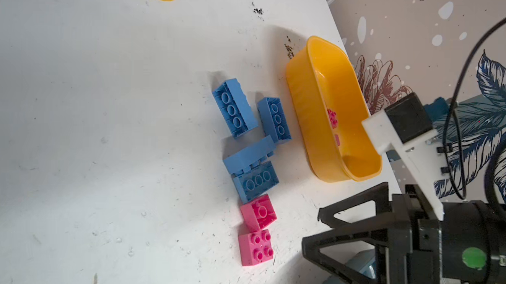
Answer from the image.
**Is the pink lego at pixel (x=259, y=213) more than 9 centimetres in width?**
No.

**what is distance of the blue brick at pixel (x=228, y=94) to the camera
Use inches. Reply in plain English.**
The depth of the blue brick at pixel (x=228, y=94) is 12.5 inches.

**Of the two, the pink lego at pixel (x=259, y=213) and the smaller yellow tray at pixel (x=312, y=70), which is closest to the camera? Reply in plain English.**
Of the pink lego at pixel (x=259, y=213) and the smaller yellow tray at pixel (x=312, y=70), nearest the camera position is the pink lego.

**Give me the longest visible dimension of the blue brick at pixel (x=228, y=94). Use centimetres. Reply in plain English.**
The physical length of the blue brick at pixel (x=228, y=94) comes to roughly 6.2 centimetres.

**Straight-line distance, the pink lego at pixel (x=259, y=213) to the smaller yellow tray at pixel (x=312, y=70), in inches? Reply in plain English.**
A straight line from the pink lego at pixel (x=259, y=213) to the smaller yellow tray at pixel (x=312, y=70) would be 8.9 inches long.

